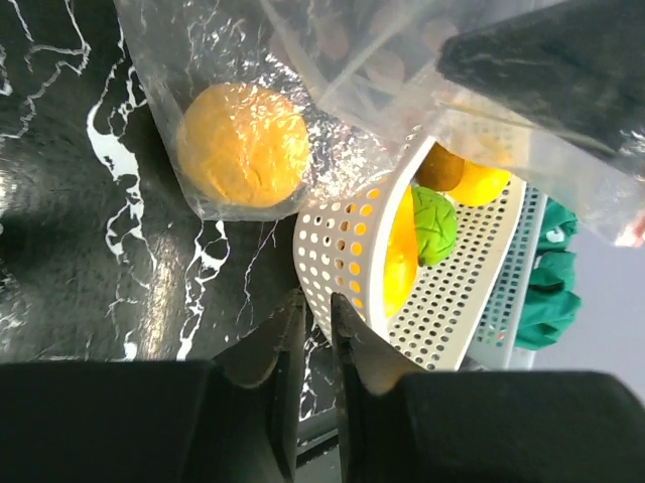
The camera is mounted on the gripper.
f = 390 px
width of the yellow fruit @ <243, 140> in scene:
6cm
